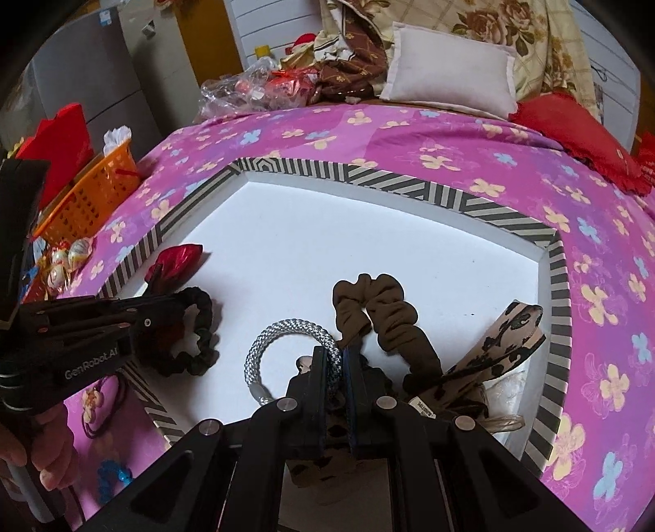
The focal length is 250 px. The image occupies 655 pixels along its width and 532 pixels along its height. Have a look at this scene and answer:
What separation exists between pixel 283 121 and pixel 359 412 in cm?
56.0

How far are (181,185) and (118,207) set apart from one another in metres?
0.226

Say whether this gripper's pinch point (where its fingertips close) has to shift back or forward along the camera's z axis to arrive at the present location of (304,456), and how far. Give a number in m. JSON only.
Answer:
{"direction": "back", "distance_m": 0.064}

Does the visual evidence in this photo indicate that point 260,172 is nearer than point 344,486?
No

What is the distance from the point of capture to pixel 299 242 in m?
0.201

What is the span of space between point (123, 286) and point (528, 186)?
46.2cm

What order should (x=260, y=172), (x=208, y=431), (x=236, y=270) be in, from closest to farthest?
(x=208, y=431)
(x=236, y=270)
(x=260, y=172)

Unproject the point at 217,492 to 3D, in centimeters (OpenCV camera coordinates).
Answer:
(-3.1, 5.5, 4.8)

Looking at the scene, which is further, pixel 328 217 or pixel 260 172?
pixel 260 172

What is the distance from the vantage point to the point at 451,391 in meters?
0.101

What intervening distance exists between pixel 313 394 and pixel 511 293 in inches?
5.85

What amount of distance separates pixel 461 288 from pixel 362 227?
0.091 meters

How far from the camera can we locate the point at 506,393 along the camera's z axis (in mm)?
109

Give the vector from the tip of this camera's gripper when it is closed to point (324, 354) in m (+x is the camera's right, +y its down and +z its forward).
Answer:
(-0.004, -0.007, -0.015)

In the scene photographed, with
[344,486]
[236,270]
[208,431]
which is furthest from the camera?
[236,270]

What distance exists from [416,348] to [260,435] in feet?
0.287

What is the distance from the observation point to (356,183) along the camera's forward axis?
20.6 centimetres

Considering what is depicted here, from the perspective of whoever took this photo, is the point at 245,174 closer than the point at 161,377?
No

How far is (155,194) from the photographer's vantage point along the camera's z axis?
362 millimetres

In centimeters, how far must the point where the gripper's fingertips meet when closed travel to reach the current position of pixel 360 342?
2.2

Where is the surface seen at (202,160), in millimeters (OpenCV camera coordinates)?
(-249, -255, 401)

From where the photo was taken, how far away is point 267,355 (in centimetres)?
14.9

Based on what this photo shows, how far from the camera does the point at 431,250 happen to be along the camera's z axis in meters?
0.174

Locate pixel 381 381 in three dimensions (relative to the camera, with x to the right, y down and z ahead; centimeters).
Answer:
(2.0, 3.5, 9.2)

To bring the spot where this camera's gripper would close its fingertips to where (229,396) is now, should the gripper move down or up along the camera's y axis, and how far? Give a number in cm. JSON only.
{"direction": "down", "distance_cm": 2.8}

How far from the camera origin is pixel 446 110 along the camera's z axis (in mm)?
511

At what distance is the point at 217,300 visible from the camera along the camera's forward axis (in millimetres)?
181
